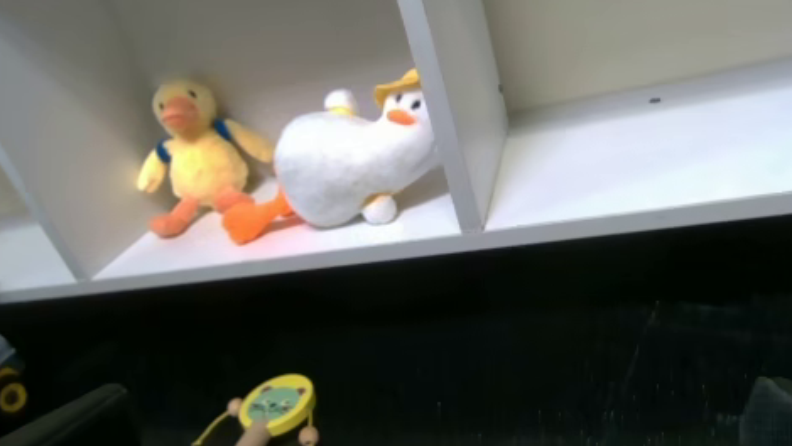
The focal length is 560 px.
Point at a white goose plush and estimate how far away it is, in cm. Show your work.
Pixel: (348, 159)
Edge pixels: (311, 113), (341, 224)
Apparent size = √((341 − 311)² + (224 − 113)²) = 115 px
True size ≈ 7.6 cm
Depth = focal length × true size / apparent size = 560 × 7.6 / 115 = 37.0 cm
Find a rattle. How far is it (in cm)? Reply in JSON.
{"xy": [274, 409], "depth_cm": 34.1}
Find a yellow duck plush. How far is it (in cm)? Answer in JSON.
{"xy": [198, 152], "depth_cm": 47.1}
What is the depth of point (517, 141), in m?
0.422
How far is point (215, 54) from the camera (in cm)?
48.9
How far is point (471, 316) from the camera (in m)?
0.392
